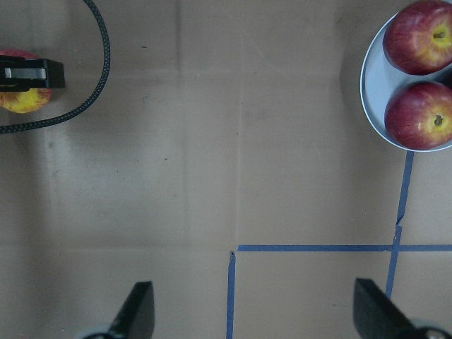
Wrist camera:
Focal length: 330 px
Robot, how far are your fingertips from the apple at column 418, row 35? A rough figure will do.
33 cm
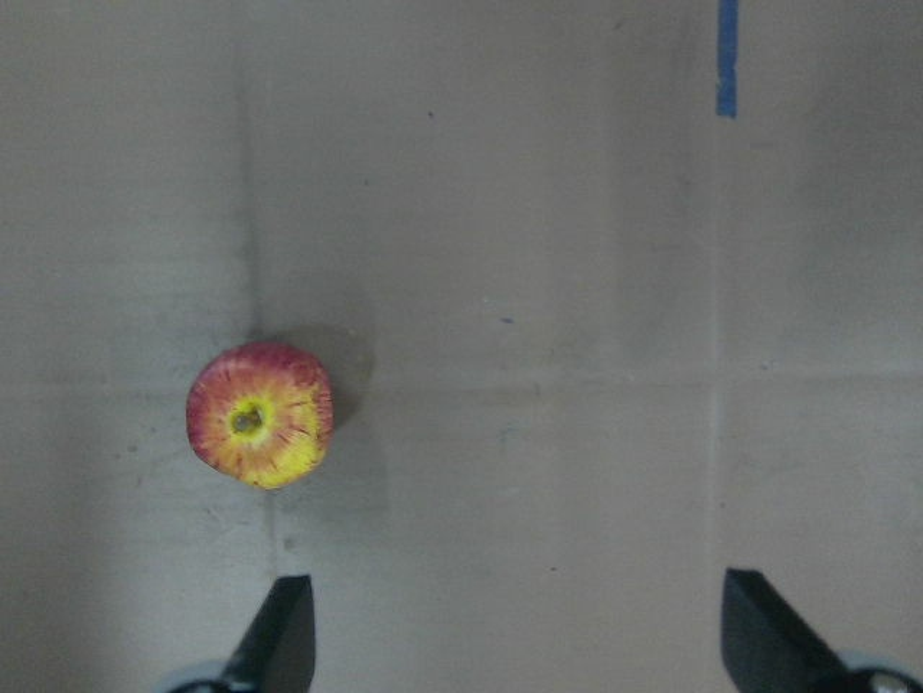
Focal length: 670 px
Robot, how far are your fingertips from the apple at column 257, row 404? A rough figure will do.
19 cm
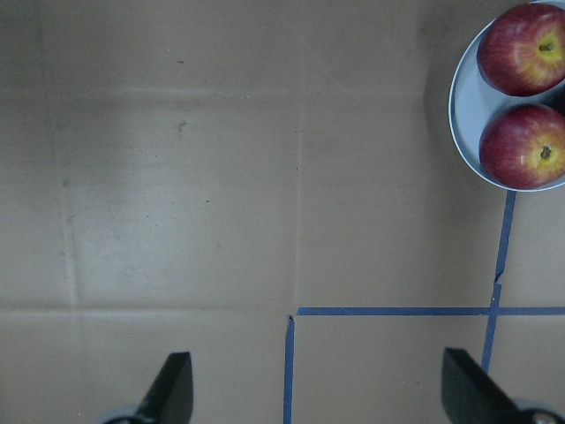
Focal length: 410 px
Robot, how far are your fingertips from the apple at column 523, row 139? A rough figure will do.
31 cm
